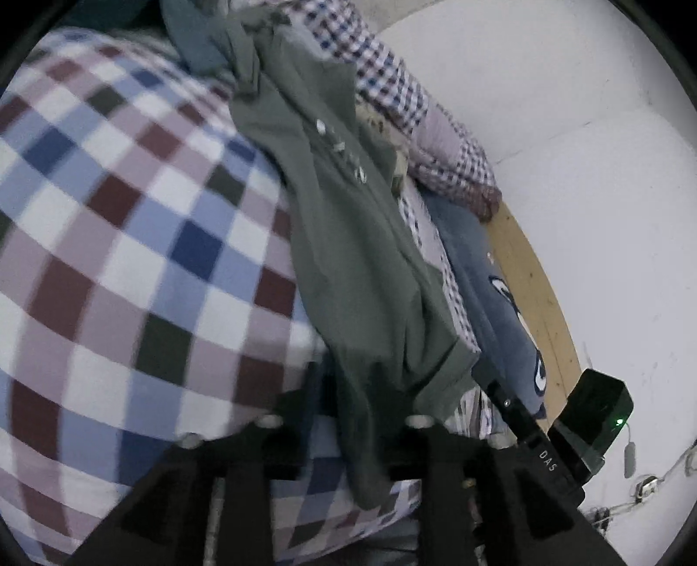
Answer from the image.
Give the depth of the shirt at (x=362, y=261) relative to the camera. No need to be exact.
approx. 20 centimetres
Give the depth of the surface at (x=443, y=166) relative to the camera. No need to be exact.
approx. 90 centimetres
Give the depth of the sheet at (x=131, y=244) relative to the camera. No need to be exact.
approx. 8 centimetres
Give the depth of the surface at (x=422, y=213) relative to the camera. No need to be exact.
approx. 86 centimetres
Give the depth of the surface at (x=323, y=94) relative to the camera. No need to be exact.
approx. 27 centimetres
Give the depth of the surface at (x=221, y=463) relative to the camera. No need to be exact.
approx. 6 centimetres
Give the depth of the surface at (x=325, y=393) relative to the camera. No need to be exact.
approx. 15 centimetres
